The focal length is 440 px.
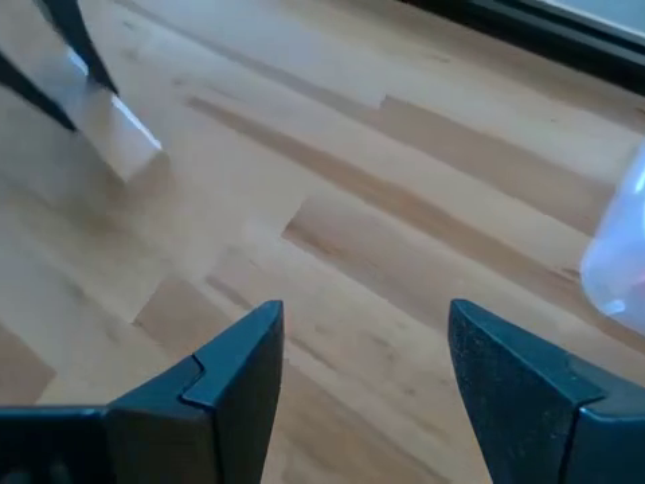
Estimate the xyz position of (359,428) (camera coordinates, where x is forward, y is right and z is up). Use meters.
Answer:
(0.220, 0.019, -0.094)

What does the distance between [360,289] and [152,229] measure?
136 mm

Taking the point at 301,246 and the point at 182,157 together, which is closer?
the point at 301,246

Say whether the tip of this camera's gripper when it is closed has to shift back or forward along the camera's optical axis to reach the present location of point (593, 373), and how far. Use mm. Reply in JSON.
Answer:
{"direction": "back", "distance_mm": 41}

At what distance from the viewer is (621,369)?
0.213 meters

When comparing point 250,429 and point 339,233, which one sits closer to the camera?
point 250,429

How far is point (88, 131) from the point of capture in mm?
299

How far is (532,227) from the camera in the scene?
9.51 inches

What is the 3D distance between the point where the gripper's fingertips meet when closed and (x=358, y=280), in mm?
137

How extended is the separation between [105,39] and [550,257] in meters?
0.347

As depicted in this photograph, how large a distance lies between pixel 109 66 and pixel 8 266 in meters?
0.158

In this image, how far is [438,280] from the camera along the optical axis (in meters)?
0.239

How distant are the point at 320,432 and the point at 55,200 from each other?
0.743 ft

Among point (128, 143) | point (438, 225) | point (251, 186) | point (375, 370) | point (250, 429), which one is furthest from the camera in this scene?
point (128, 143)

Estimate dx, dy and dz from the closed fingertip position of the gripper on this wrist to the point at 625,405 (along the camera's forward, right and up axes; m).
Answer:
(-0.051, 0.029, -0.003)

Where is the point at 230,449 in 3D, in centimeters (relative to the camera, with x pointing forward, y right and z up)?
(6.6, -1.4, -3.2)

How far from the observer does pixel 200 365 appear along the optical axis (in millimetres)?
71

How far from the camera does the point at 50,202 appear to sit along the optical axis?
29.1 centimetres

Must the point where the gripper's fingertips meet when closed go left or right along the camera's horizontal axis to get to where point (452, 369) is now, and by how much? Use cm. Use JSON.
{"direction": "right", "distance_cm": 5.4}

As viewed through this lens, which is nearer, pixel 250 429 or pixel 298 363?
pixel 250 429

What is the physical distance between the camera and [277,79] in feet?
0.980

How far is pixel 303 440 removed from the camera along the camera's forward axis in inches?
8.72

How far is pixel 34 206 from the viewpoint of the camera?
29.2 cm

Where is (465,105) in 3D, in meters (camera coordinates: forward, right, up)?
(0.273, 0.090, 0.086)

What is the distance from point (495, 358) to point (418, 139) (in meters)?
0.209

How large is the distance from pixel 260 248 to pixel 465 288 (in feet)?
0.391

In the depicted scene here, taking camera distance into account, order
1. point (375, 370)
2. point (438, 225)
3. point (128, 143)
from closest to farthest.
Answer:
point (375, 370)
point (438, 225)
point (128, 143)
